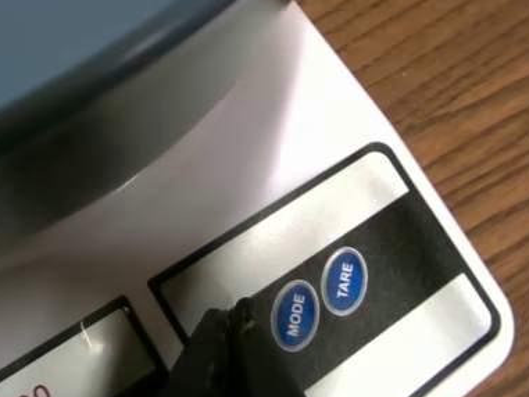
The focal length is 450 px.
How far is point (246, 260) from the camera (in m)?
0.105
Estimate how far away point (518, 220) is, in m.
0.134
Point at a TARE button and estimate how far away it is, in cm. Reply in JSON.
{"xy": [345, 271], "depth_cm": 10.7}
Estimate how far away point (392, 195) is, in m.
0.113
